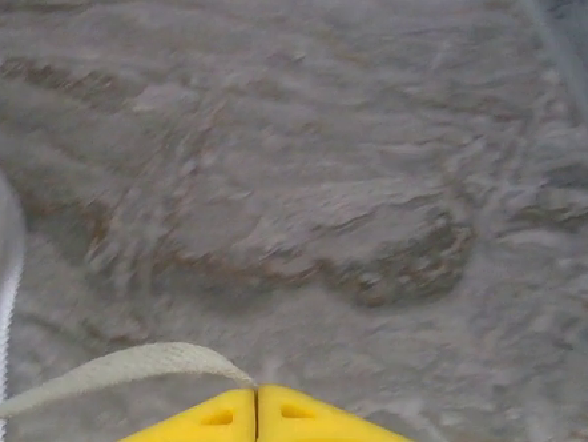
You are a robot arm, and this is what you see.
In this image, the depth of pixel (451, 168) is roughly 0.41 m.
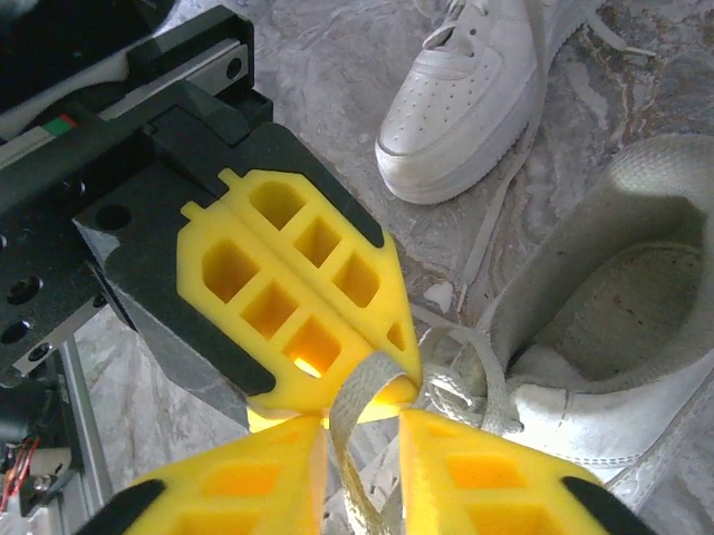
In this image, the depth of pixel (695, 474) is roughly 0.18 m.
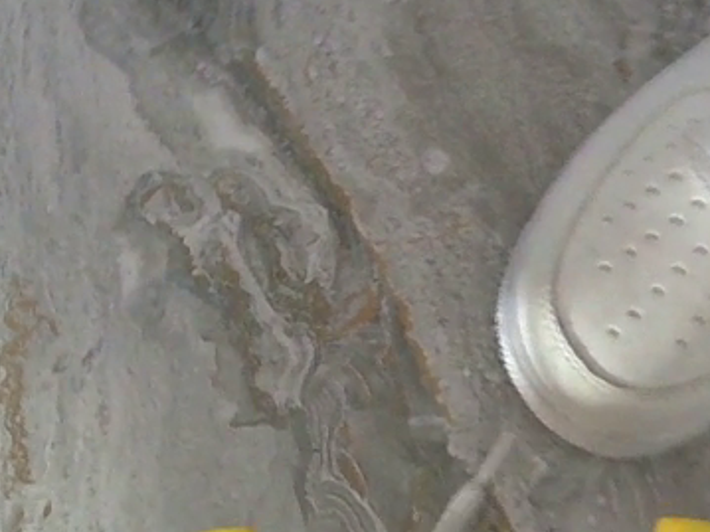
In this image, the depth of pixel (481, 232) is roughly 0.27 m.
